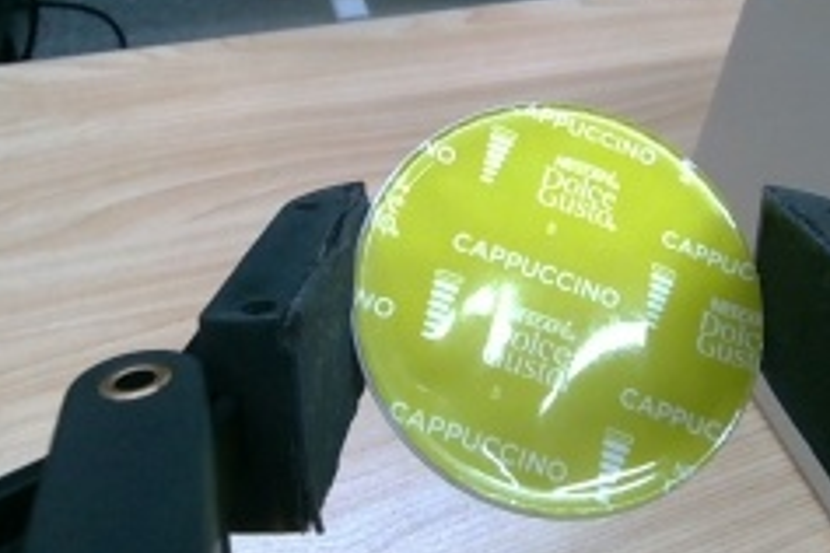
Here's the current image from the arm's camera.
The width of the yellow-lidded coffee capsule @ (555, 302) is 46mm.
